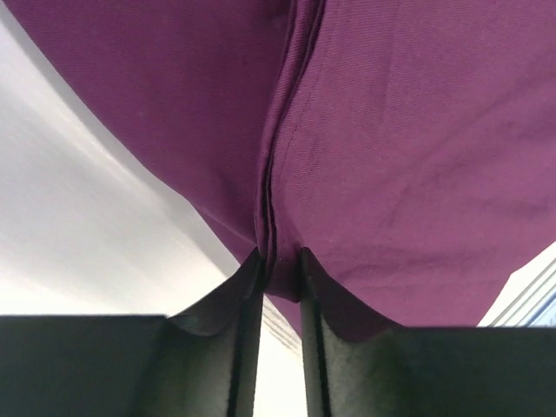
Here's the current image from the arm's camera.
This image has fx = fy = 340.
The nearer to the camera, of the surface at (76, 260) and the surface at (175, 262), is the surface at (76, 260).
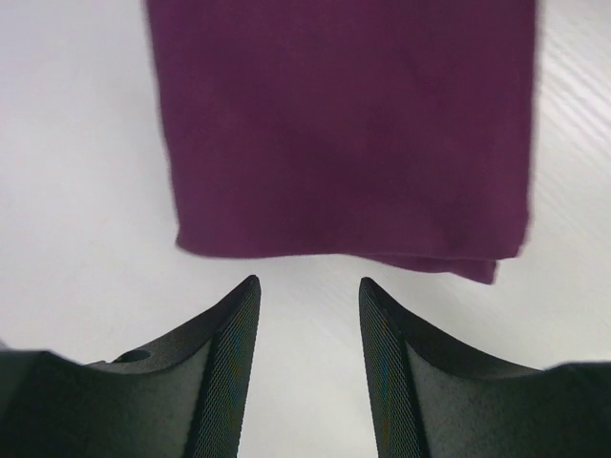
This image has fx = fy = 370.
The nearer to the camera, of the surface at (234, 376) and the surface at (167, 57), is the surface at (234, 376).
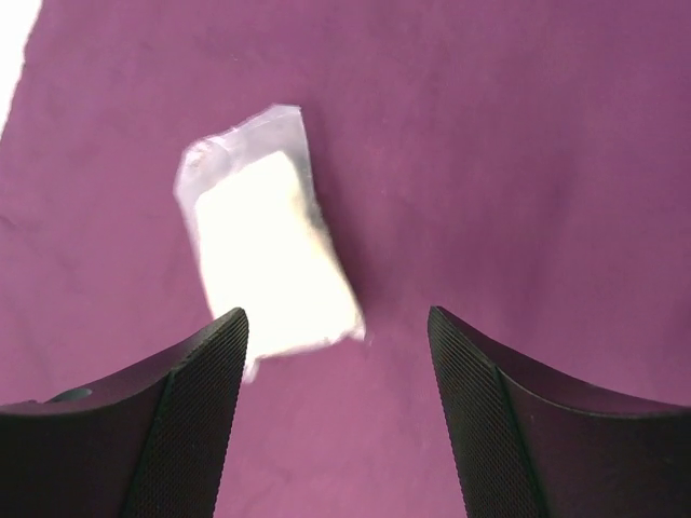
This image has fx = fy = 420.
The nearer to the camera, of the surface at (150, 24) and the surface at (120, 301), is the surface at (150, 24).
